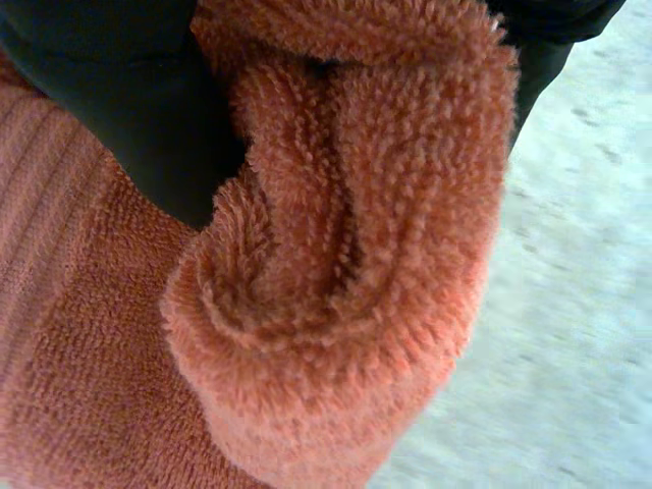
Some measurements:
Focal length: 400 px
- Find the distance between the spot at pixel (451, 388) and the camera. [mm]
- ~467 millimetres
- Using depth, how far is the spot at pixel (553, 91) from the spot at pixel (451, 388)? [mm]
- ~446 millimetres
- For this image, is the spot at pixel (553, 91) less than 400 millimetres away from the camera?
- No
